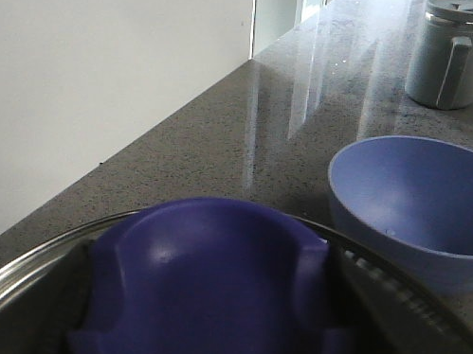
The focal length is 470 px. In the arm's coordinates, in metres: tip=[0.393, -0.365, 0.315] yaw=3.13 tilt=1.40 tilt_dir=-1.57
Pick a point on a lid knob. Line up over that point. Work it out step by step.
Lid knob: at (209, 294)
Spot straight below the gripper: (208, 275)
Gap right in the picture: about 0.001 m
Gap up in the picture: about -0.009 m
Picture right, in the arm's axes = (cos(yaw), sin(yaw)) = (cos(3.13), sin(3.13)) = (-1.000, 0.012)
Picture up, in the arm's axes = (-sin(yaw), cos(yaw)) = (-0.012, -1.000)
Move = gap right * picture right + gap up * picture up = 0.001 * (-1.000, 0.012) + (-0.009) * (-0.012, -1.000) = (-0.001, 0.009) m
Goal = tip + move = (0.393, -0.365) + (-0.001, 0.009) = (0.392, -0.356) m
Distance to move = sqrt((-0.001)^2 + 0.009^2) = 0.009 m
Lined up before the move (within 0.02 m)? 0.009 < 0.02, so yes
